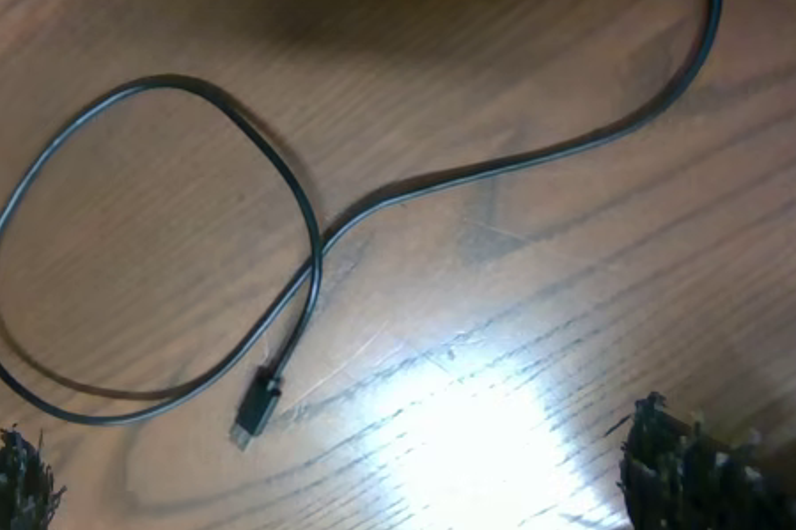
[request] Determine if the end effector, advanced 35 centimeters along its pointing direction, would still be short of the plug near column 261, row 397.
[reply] no
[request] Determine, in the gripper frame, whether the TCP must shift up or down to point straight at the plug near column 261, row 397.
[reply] down
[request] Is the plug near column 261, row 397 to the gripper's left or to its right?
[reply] left
